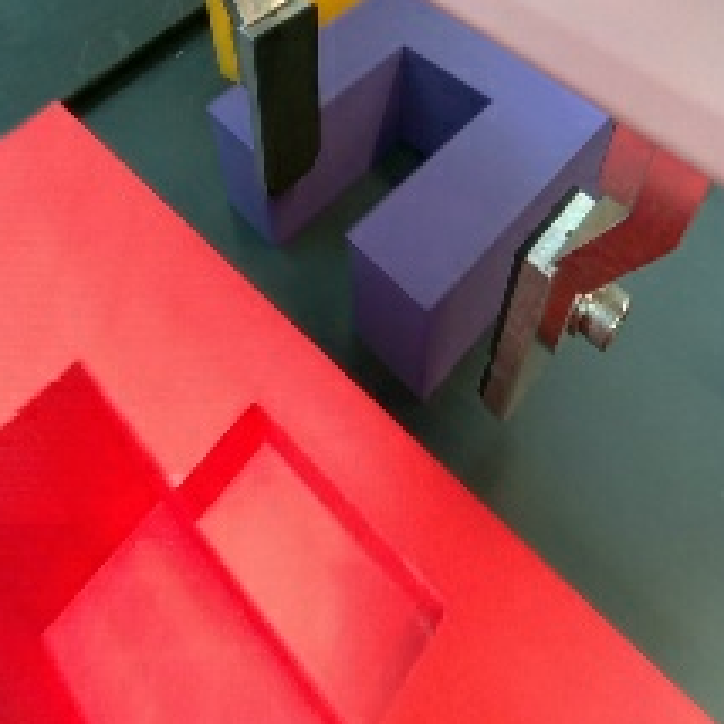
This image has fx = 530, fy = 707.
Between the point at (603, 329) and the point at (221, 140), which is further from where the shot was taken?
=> point at (221, 140)
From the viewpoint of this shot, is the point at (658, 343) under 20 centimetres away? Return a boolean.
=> true
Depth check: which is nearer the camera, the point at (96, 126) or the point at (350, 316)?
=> point at (350, 316)
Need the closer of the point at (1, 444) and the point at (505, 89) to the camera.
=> point at (1, 444)
